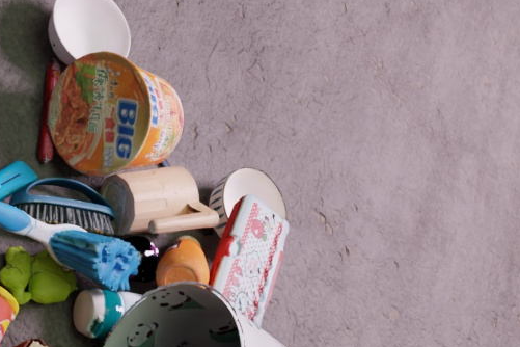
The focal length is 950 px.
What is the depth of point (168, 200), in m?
1.175
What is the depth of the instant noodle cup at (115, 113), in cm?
119.5
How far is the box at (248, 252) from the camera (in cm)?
122.5
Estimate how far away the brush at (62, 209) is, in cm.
116.5
